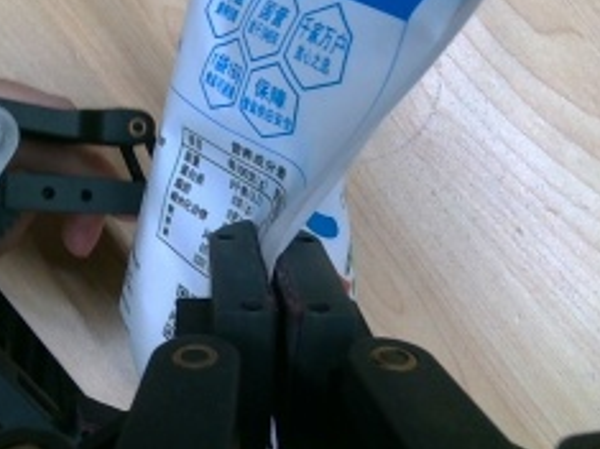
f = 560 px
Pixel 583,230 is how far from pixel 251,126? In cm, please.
19.8 centimetres.
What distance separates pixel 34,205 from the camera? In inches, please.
6.3 inches.
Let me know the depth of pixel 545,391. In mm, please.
261 millimetres.
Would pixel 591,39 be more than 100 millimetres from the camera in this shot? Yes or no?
Yes.
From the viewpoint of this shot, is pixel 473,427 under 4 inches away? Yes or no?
Yes.
